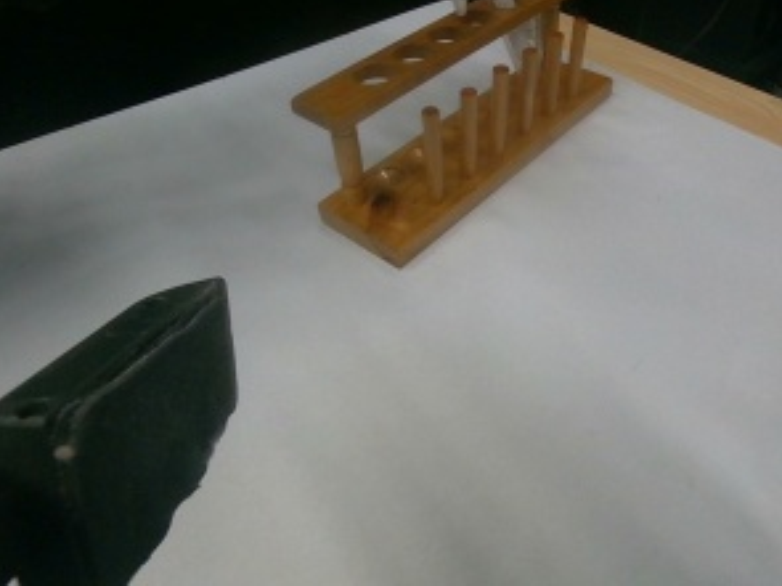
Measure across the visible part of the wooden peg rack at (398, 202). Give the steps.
Real size ≈ 10.2 cm
Edge pixels: (417, 32), (500, 183)
Apparent size = √((500 − 417)² + (183 − 32)²) = 172 px
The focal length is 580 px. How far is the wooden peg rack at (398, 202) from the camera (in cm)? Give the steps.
Distance = focal length × real size ÷ apparent size = 580 × 10.2 ÷ 172 = 34.4 cm
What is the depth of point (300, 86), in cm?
48.0
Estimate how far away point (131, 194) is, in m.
0.38
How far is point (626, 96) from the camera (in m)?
0.45
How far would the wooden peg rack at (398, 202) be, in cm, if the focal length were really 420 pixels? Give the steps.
Distance = focal length × real size ÷ apparent size = 420 × 10.2 ÷ 172 = 24.9 cm
